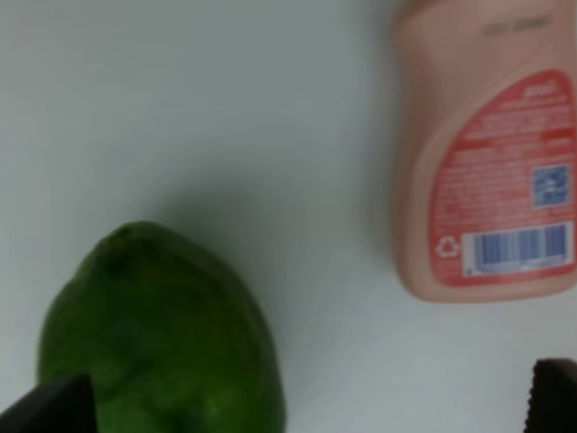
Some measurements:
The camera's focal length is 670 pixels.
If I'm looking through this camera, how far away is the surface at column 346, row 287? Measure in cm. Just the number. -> 21.0
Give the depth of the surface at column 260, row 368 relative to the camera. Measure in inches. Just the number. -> 6.6
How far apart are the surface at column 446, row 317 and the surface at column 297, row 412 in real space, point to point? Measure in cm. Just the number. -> 5.7
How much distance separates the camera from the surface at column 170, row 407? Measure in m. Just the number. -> 0.155
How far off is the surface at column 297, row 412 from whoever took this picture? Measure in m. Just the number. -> 0.218
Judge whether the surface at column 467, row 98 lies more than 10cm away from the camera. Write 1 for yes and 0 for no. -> 1
